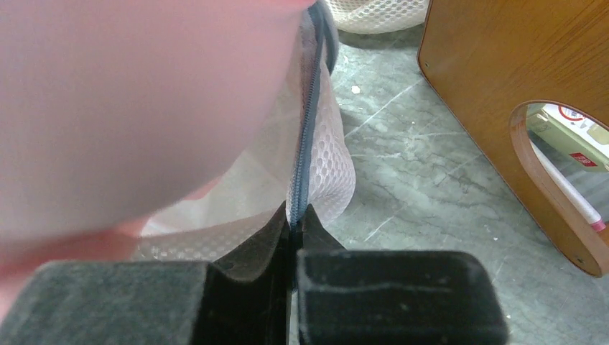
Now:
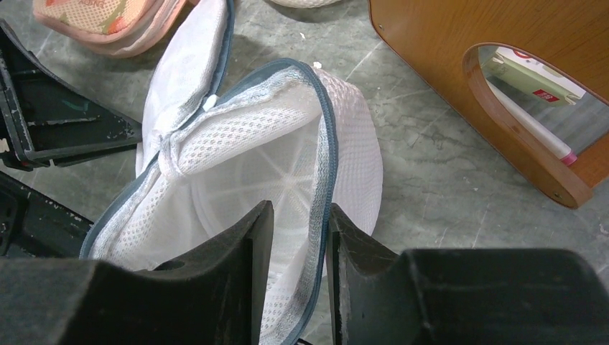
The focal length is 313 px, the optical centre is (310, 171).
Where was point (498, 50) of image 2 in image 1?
[545, 108]
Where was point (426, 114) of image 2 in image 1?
[456, 156]
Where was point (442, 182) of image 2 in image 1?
[462, 226]
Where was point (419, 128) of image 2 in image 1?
[447, 168]
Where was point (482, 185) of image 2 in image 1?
[502, 235]
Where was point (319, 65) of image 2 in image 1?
[357, 89]
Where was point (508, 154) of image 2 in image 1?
[535, 210]
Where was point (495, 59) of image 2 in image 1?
[539, 115]
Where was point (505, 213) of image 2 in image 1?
[522, 268]
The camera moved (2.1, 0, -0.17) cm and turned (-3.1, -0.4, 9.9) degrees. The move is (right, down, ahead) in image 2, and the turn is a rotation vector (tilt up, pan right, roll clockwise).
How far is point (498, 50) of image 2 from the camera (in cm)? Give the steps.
In image 1: (545, 108)
Lens distortion: small
With the camera's turn undone = (545, 108) rotated by (3.1, 0.4, -9.9) degrees = (536, 49)
Parallax in x = 536 - 498 = 38 px
Pixels from centre = 536 - 310 = 226 px
Depth = (focal length * move right - pixels from centre * move ahead) / parallax = (313 * 2.1 - 226 * (-0.17)) / 38 = (657.3 - (-38.42)) / 38 = 695.72 / 38 = 18.3 cm
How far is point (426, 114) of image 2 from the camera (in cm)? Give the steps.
In image 1: (456, 156)
Lens distortion: small
With the camera's turn undone = (456, 156) rotated by (3.1, 0.4, -9.9) degrees = (453, 114)
Parallax in x = 453 - 426 = 27 px
Pixels from centre = 453 - 310 = 143 px
Depth = (focal length * move right - pixels from centre * move ahead) / parallax = (313 * 2.1 - 143 * (-0.17)) / 27 = (657.3 - (-24.31)) / 27 = 681.61 / 27 = 25.2 cm
